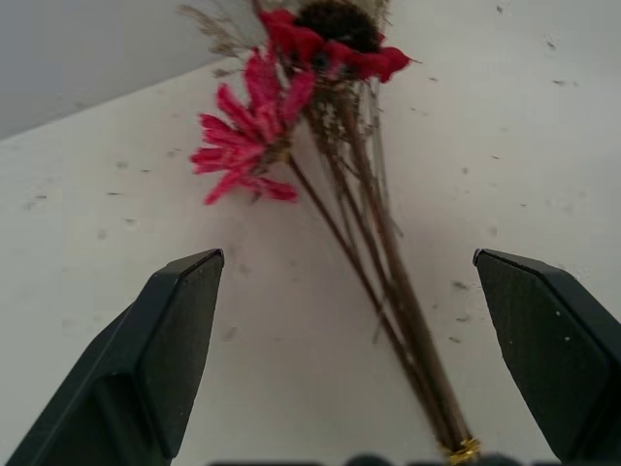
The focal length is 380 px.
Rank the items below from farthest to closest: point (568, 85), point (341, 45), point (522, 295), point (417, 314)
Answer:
point (568, 85) > point (417, 314) > point (341, 45) > point (522, 295)

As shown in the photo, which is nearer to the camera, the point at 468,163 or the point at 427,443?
the point at 427,443

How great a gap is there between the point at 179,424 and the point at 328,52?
0.107 meters

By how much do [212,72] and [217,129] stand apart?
60mm

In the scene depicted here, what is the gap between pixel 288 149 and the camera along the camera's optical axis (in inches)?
5.25

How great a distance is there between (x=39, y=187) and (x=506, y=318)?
0.184m

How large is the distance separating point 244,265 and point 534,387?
0.104 m

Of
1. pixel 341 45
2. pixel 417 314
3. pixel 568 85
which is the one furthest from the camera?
pixel 568 85

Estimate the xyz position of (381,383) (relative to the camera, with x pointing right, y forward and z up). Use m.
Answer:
(0.025, 0.136, -0.053)

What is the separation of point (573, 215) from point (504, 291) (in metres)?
0.097

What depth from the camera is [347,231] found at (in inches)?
6.05

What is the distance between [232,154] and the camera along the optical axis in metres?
0.131

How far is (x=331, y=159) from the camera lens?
0.510 ft

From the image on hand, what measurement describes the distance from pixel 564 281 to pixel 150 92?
0.179m

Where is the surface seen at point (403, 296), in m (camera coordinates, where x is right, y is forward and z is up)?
(0.035, 0.146, -0.023)

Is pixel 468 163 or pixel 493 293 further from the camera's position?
pixel 468 163

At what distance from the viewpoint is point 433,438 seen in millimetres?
130

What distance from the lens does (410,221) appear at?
6.15 inches

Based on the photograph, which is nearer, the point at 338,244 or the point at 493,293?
the point at 493,293

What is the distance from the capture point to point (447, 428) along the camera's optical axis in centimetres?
12.8

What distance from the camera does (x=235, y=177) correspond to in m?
0.133

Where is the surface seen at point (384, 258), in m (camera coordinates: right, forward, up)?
(0.029, 0.150, -0.009)

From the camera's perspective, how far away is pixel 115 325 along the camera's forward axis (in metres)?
0.066
